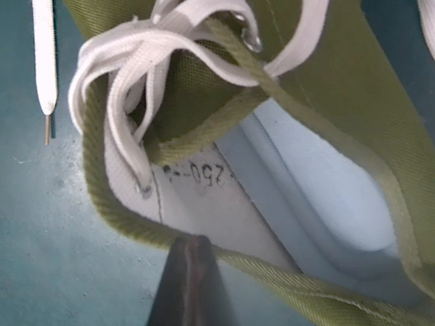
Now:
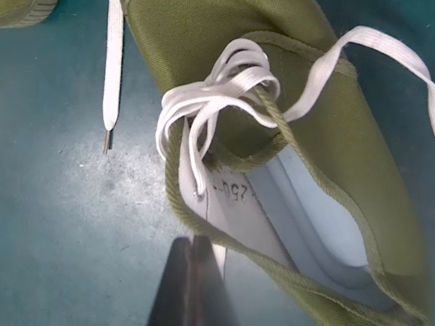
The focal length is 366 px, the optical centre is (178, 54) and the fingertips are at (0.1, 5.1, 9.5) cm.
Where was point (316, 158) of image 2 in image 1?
[323, 110]
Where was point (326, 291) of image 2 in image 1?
[337, 290]
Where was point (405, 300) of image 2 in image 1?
out of view
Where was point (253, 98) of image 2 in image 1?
[208, 37]
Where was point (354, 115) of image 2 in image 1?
[363, 49]
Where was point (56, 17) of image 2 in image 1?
out of view
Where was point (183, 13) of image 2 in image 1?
out of view
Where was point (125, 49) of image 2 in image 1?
[56, 8]
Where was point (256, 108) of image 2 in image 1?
[215, 50]
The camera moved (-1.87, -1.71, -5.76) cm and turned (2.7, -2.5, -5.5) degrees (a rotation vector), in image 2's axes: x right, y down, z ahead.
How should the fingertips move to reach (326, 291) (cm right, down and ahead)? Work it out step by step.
Match in image 1: (337, 290)
Lens distortion: small, but non-square pixels can throw off triangulation
Depth ≈ 17.7 cm
Right of the camera ≈ 7.2 cm
Down from the camera ≈ 10.7 cm
Offset = (right, down, depth) - fingertips = (7.2, 10.7, 17.7) - (0.1, 5.1, 9.5) = (7.1, 5.6, 8.2) cm
Between the fingers? no
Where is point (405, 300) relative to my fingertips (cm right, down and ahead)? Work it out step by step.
Match in image 1: out of view, so can't triangulate
Depth ≈ 16.9 cm
Right of the camera ≈ 10.5 cm
Down from the camera ≈ 10.6 cm
Offset = (right, down, depth) - fingertips = (10.5, 10.6, 16.9) - (0.1, 5.1, 9.5) = (10.4, 5.5, 7.4) cm
Between the fingers? no
